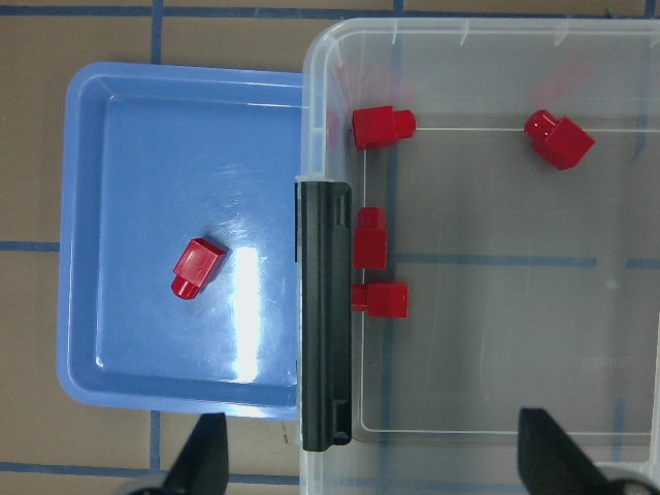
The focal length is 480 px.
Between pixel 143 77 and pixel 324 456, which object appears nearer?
pixel 324 456

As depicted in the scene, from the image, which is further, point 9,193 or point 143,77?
point 9,193

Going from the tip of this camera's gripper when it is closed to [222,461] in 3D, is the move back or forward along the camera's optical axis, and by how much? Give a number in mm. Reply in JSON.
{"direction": "back", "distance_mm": 20}

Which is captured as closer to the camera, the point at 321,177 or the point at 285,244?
the point at 321,177

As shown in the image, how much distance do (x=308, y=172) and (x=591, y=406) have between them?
38.4 centimetres

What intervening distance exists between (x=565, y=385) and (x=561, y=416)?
0.032 m

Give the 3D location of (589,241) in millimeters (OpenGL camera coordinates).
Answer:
(253, 8, -471)

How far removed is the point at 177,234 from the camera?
0.485m

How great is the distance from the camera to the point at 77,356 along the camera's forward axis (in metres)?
0.478

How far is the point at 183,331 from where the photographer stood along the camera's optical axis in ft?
1.612

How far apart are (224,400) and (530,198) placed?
0.361 m

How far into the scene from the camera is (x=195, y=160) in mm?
480

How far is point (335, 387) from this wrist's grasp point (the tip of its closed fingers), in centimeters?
16.0

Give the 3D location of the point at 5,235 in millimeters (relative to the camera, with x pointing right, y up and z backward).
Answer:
(-337, 14, -491)

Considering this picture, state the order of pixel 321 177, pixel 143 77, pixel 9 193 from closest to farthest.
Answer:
pixel 321 177, pixel 143 77, pixel 9 193

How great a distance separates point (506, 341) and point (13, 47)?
1.894 feet

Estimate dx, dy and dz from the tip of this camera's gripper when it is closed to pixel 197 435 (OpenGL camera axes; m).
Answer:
(-0.049, 0.007, 0.031)

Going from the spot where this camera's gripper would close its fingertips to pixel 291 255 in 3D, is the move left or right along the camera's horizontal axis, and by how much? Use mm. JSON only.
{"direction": "left", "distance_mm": 54}

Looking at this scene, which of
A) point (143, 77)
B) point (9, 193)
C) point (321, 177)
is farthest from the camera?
point (9, 193)

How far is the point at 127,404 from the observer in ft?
1.559

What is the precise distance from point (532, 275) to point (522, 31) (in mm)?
254

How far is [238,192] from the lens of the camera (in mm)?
481

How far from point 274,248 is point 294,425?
0.185 m

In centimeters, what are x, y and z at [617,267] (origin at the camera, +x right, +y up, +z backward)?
(28.1, -1.8, -47.2)

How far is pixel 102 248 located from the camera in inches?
19.20

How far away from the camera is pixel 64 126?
1.495ft

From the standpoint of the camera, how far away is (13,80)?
0.481 metres
